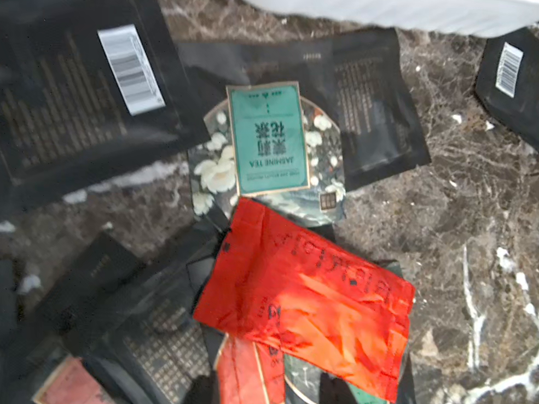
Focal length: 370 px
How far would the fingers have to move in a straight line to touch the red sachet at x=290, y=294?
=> 66 millimeters
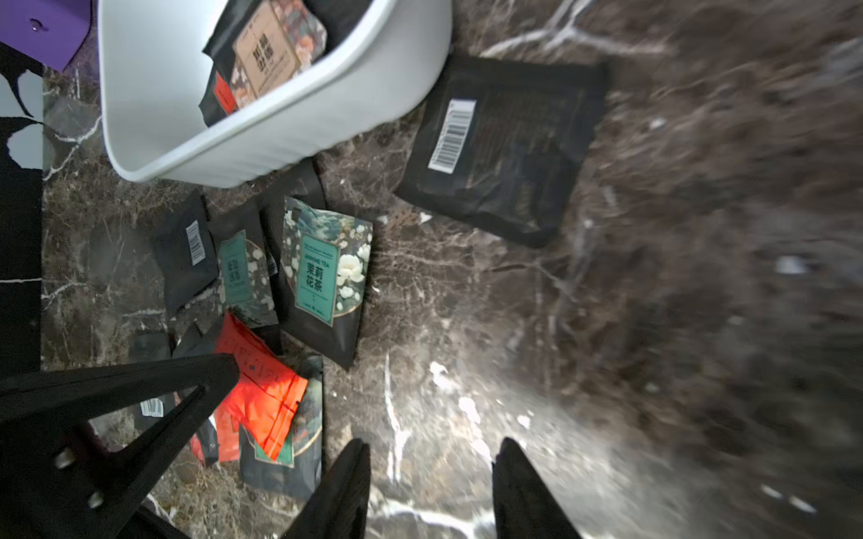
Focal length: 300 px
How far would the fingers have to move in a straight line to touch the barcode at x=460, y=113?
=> 148 millimeters
